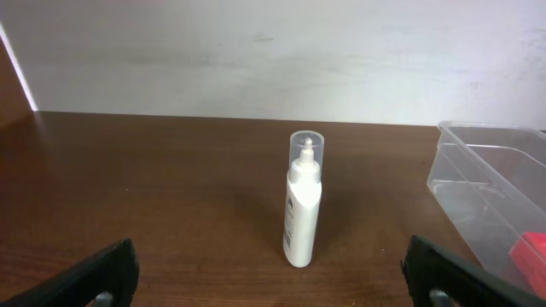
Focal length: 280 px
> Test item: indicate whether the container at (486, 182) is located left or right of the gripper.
That's right.
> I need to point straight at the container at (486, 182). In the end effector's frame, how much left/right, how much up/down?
It's 22.5 cm right and 8.2 cm down in the gripper's frame.
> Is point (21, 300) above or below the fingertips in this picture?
Point (21, 300) appears below the fingertips in the picture.
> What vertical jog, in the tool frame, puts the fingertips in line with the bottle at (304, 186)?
In the gripper's own frame, the vertical correction needed to align with the bottle at (304, 186) is 6.1 cm down.
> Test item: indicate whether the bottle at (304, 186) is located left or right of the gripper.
That's right.
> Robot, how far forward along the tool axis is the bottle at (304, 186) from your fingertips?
Around 13.7 cm to go.
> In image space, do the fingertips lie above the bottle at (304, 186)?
No.
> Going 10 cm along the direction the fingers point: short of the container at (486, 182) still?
Yes
